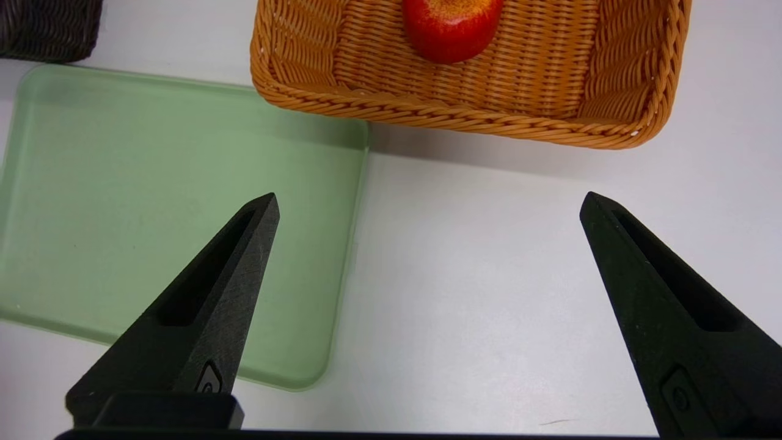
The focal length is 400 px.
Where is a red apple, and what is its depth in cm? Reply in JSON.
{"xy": [449, 25], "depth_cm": 28.5}
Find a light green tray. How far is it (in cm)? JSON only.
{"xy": [142, 153], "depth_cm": 39.9}
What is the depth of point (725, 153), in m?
0.332
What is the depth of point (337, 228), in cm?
36.7
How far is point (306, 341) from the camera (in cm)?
36.5
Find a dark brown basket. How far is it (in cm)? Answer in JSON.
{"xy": [47, 26], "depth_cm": 35.7}
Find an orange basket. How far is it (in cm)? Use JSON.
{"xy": [569, 83], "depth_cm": 33.4}
